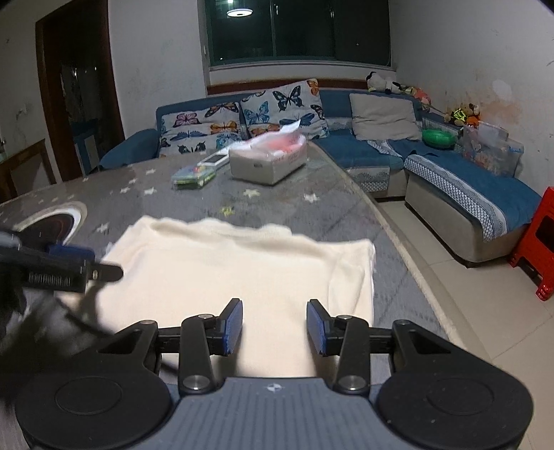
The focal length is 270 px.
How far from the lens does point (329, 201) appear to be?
35.8cm

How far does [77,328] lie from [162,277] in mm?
108

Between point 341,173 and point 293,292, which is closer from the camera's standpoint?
point 293,292

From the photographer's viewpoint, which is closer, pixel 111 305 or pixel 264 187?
pixel 111 305

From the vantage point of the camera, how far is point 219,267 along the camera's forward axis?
0.223 metres

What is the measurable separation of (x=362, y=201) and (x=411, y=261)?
5.13 inches

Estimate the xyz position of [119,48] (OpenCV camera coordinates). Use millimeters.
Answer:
(-1296, -1502, 1549)

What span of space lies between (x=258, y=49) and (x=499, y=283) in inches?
113.51

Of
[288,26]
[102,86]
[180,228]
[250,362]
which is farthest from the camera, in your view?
[102,86]

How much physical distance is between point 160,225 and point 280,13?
2950mm

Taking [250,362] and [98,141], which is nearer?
[250,362]

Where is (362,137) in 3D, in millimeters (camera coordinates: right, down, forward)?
(664, -690, 1913)

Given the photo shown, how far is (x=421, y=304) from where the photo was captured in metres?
0.197

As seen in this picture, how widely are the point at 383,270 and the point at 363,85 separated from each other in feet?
8.238

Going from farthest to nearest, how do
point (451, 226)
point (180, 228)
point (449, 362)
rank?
point (451, 226)
point (180, 228)
point (449, 362)

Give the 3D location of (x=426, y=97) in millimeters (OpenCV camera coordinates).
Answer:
(1418, -1230, 2018)

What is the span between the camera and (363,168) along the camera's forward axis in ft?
5.046

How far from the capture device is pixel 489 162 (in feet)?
4.168

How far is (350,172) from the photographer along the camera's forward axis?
5.085 ft

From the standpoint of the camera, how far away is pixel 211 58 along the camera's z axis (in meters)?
2.292

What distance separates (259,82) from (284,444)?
8.215ft

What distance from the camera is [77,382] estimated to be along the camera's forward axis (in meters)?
0.042

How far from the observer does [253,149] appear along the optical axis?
39.8cm
